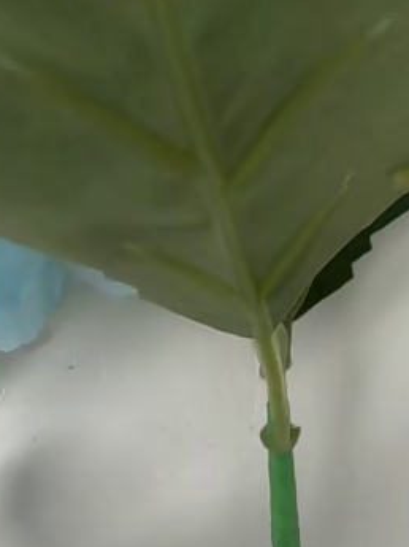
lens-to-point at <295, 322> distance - 14.9 centimeters.
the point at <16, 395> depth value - 13.8 centimeters.
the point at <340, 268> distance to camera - 15.1 centimeters.
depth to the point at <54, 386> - 14.0 centimeters.
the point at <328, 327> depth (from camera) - 15.1 centimeters.
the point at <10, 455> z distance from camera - 13.8 centimeters.
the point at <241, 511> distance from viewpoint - 14.7 centimeters.
